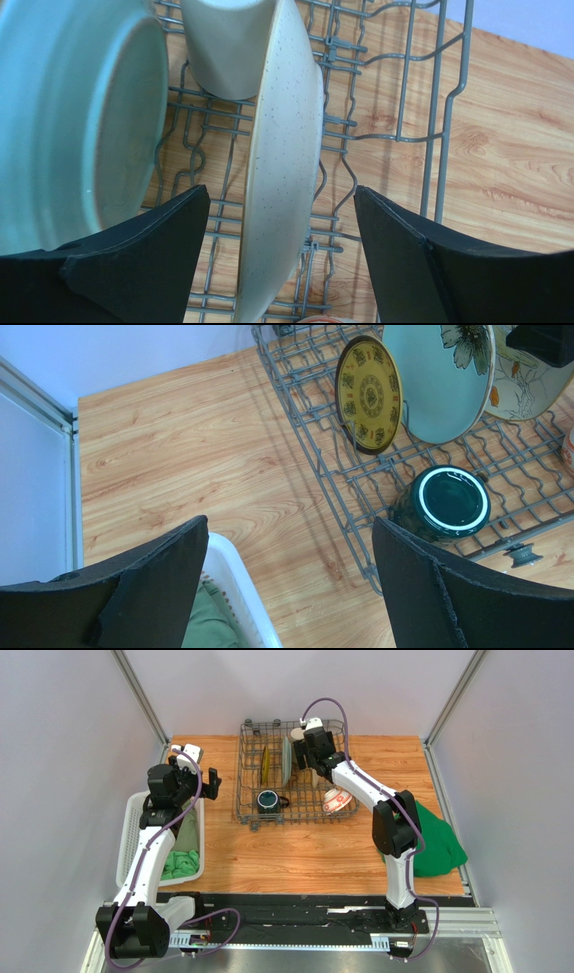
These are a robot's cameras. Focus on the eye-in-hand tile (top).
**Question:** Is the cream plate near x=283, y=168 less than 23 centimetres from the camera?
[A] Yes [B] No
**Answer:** A

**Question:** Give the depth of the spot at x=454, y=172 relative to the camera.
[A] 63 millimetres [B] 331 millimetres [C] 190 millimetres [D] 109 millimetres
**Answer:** B

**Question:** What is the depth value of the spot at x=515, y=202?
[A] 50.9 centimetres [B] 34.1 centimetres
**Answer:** B

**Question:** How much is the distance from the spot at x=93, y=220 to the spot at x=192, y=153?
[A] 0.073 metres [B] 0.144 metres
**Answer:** B

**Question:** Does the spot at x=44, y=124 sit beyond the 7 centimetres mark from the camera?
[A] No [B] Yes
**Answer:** B

